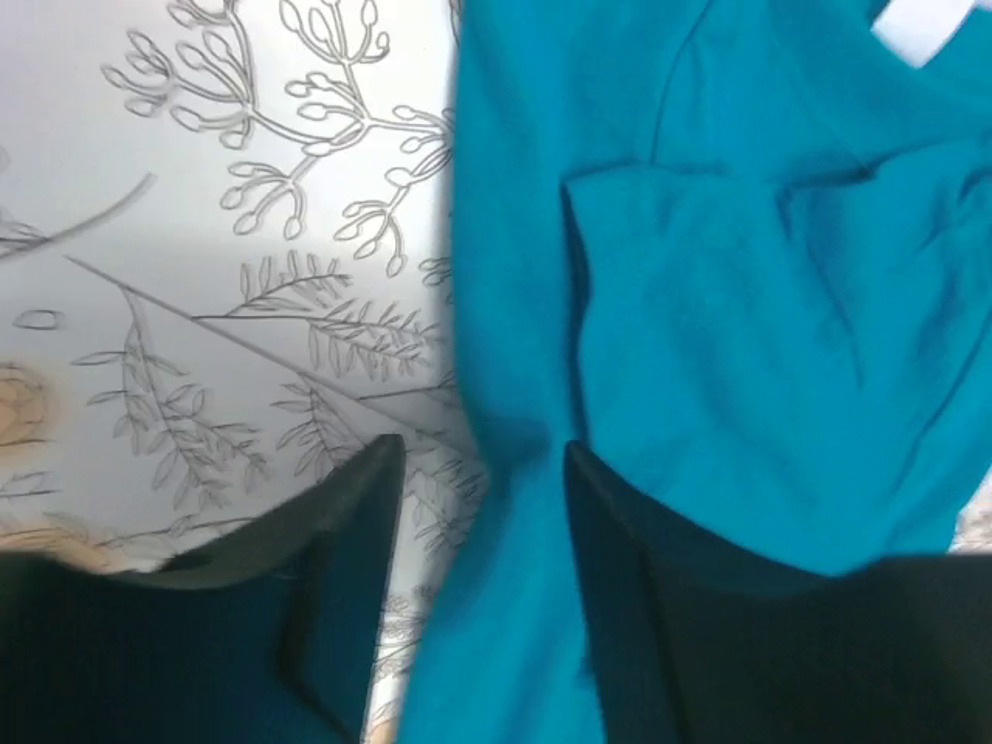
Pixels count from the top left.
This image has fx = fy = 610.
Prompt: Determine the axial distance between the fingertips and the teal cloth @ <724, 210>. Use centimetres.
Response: Approximately 5.9 cm.

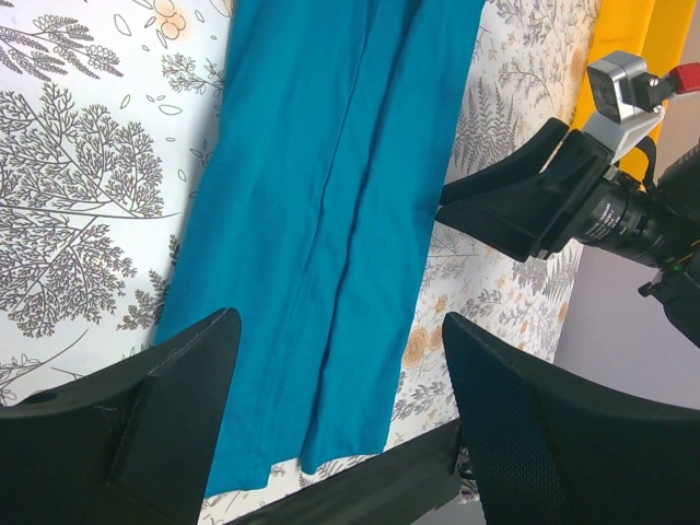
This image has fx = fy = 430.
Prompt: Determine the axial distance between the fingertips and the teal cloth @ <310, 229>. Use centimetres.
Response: Approximately 11.9 cm.

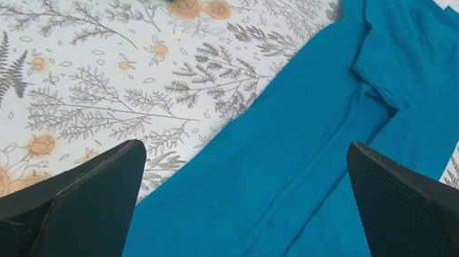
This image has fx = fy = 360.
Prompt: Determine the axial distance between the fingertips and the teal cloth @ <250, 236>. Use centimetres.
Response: Approximately 3.9 cm.

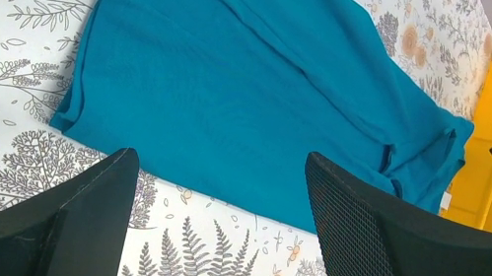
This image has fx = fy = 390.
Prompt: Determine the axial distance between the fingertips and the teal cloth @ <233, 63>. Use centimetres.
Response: Approximately 14.1 cm.

